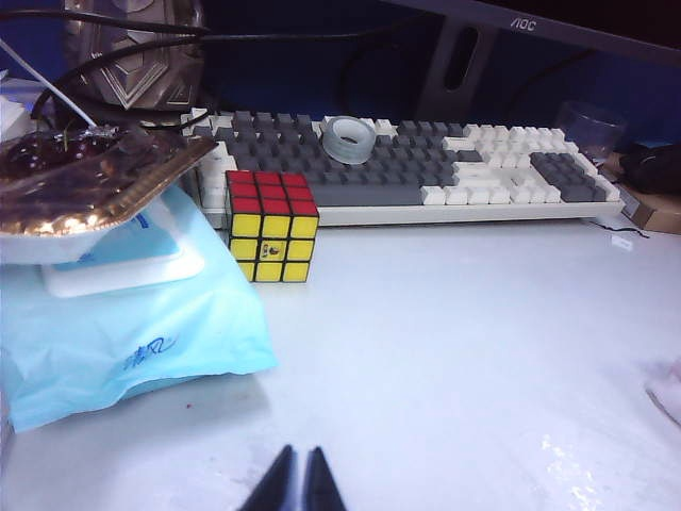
**Question:** Along the viewing direction, how far away is point (x=95, y=458)? Roughly is fine.
**Answer:** 22 centimetres

**Question:** Camera-to-cherry juice at (x=80, y=183) range? Roughly is fine.
**Answer:** 21 centimetres

**Question:** Depth reading at point (x=366, y=333)? Roughly is fine.
**Answer:** 32 centimetres

**Question:** What is the Euclidean distance between the cherry juice at (x=80, y=183) and point (x=259, y=209)? Roughly is fine.
**Answer:** 11 centimetres

**Question:** Where along the depth axis is point (x=208, y=188), counting from the camera? Roughly is fine.
**Answer:** 36 centimetres

